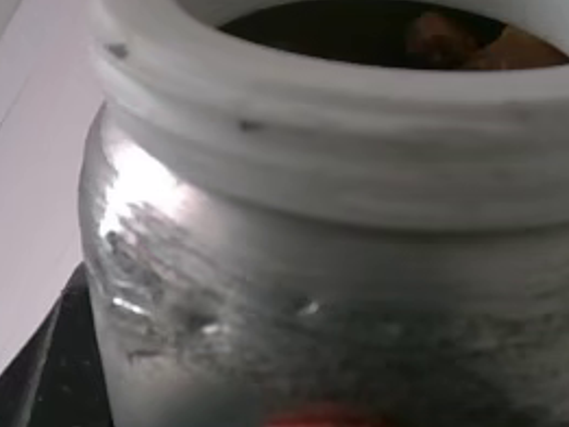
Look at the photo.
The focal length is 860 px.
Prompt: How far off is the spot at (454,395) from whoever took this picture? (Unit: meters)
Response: 0.055 meters

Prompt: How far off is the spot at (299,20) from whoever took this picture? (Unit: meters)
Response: 0.068 meters

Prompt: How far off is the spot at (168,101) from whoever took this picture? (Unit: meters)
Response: 0.053 meters

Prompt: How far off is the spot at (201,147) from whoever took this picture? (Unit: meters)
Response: 0.053 meters

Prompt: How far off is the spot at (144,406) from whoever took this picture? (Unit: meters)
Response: 0.060 meters

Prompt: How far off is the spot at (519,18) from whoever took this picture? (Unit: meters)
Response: 0.066 meters

